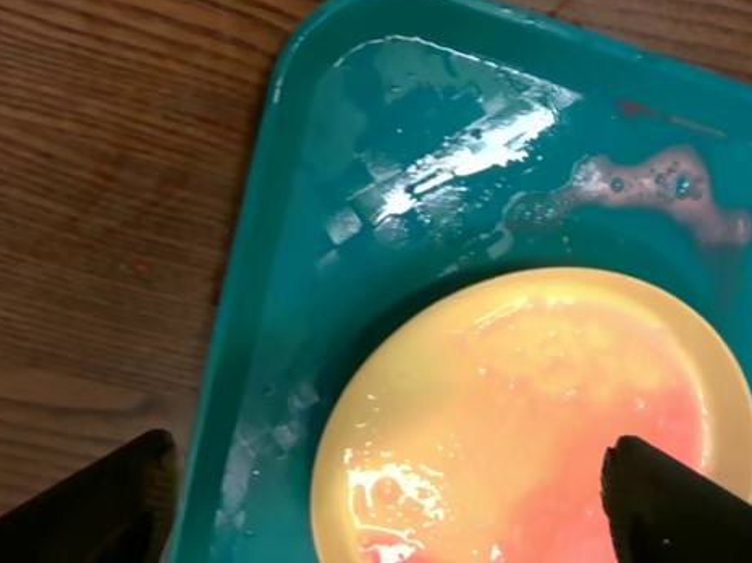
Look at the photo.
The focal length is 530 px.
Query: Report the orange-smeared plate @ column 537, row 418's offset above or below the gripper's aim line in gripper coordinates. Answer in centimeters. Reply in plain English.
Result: You'd move 7.9 cm down.
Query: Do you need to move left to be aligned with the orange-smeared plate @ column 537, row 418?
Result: no
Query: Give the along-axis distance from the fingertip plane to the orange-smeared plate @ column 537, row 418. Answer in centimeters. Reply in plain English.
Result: Approx. 10.0 cm.
